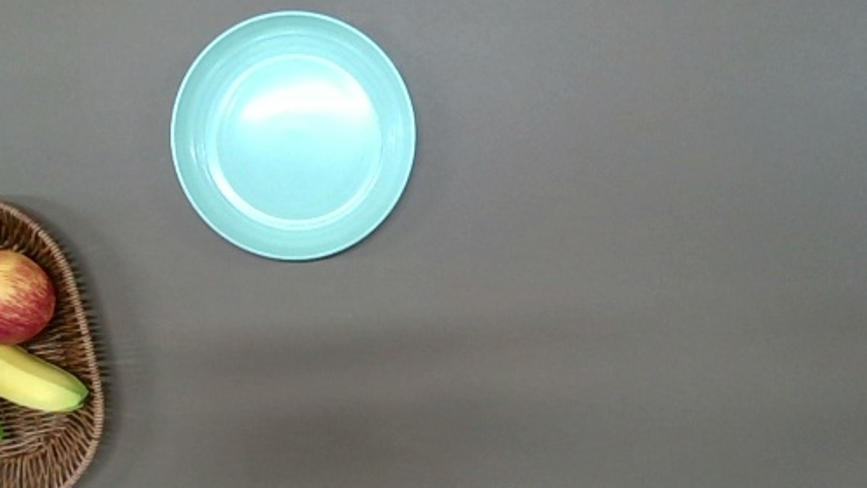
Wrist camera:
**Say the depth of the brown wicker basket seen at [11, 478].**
From the viewpoint of this photo, the brown wicker basket seen at [11, 478] is 58.8 centimetres away.

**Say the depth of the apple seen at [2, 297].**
From the viewpoint of this photo, the apple seen at [2, 297] is 51.2 centimetres away.

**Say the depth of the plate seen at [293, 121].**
From the viewpoint of this photo, the plate seen at [293, 121] is 56.2 centimetres away.

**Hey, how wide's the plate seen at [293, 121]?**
Side to side, the width of the plate seen at [293, 121] is about 19.7 centimetres.

